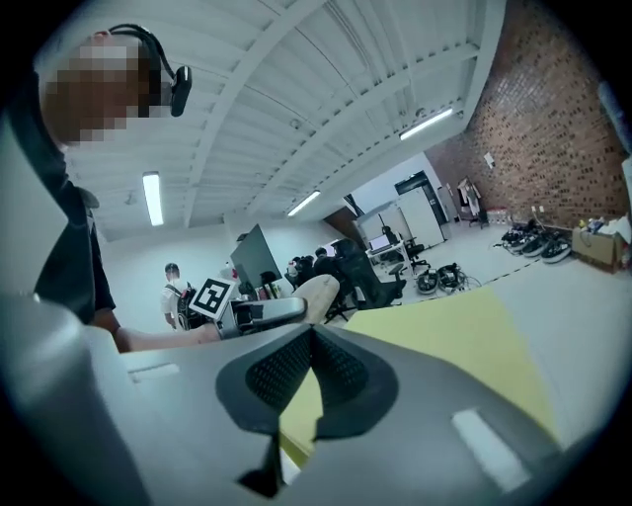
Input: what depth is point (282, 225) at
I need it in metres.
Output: 4.374m
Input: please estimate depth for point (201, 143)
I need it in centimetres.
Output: 128.8cm
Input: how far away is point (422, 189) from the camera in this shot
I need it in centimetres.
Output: 365.8cm
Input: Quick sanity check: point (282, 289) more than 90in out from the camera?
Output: yes
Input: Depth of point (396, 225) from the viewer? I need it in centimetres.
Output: 423.2cm
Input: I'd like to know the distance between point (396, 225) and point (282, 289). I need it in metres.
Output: 3.786m
